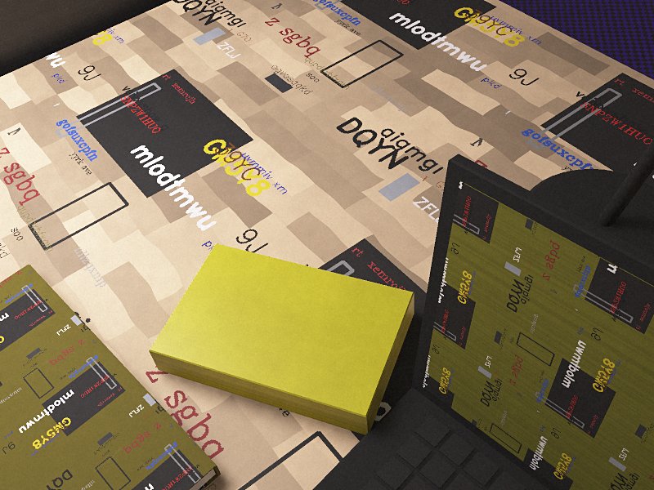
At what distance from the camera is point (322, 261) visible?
58.9cm

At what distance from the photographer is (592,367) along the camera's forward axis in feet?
1.197

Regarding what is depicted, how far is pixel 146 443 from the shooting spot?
482 millimetres

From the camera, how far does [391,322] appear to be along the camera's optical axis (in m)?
0.511

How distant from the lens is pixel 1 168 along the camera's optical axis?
700mm

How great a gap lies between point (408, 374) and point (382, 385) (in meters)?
0.028

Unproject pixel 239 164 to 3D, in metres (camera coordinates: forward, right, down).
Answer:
(0.674, -0.081, -0.074)

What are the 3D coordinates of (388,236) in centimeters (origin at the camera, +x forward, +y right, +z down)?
(60.0, 5.1, -0.7)

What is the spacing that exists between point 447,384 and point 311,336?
0.102 meters

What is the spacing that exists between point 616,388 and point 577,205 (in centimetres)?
24.9

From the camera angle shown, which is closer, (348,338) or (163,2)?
(348,338)

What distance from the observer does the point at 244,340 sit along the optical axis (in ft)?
1.681

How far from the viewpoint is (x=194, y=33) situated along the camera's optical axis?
825 mm

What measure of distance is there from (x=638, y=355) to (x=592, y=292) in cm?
3.6

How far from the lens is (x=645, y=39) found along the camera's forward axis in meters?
2.210

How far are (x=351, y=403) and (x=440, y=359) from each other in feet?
0.214

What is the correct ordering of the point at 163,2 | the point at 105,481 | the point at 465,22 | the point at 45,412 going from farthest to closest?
the point at 163,2 → the point at 465,22 → the point at 45,412 → the point at 105,481

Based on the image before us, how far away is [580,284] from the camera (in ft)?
1.129

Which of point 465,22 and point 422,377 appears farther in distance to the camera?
point 465,22

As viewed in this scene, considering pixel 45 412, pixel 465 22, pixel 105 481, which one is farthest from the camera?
pixel 465 22

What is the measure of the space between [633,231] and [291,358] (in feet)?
0.915

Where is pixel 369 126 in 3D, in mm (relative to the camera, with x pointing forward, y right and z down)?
(692, 40, -112)
